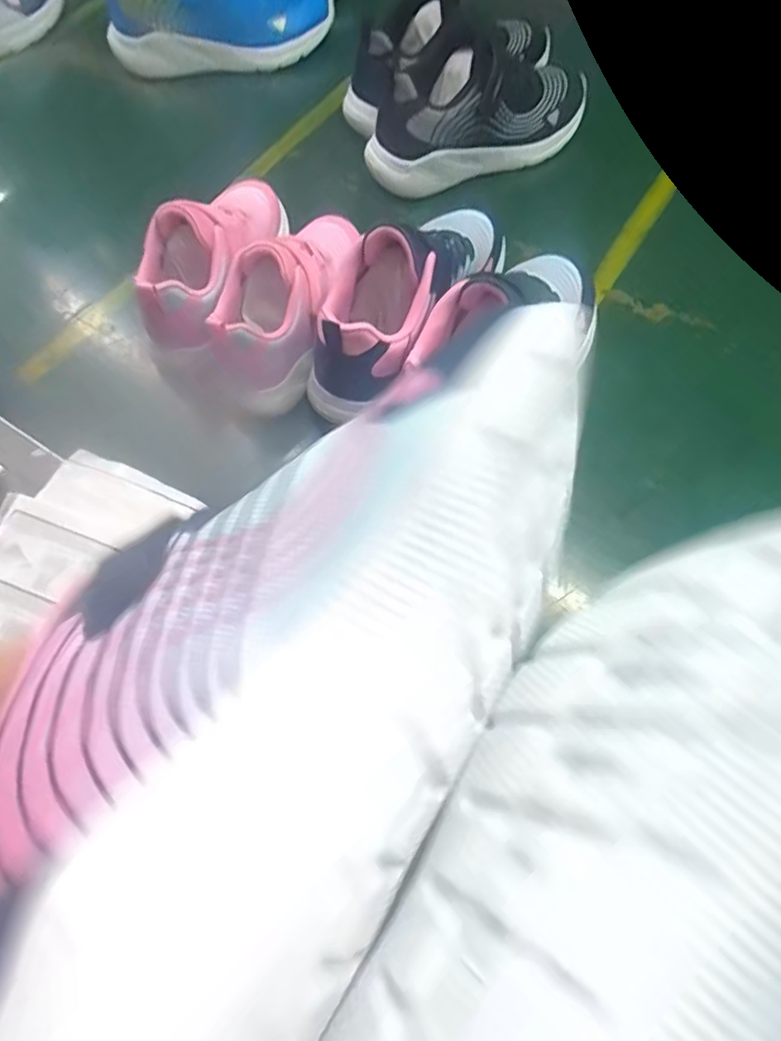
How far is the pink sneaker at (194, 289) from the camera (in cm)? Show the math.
Opposite edges: (263, 181), (160, 367)
Real span across the view ≈ 17.4 cm
Span in the image = √((263 − 160)² + (367 − 181)²) = 213 px
Focal length ≈ 550 px
Distance = focal length × real span / span in the image = 550 × 17.4 / 213 = 44.9 cm
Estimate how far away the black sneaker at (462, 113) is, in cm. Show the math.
Opposite edges: (379, 109), (585, 109)
Real span across the view ≈ 19.2 cm
Span in the image = 585 − 379 = 206 px
Distance = focal length × real span / span in the image = 550 × 19.2 / 206 = 51.3 cm
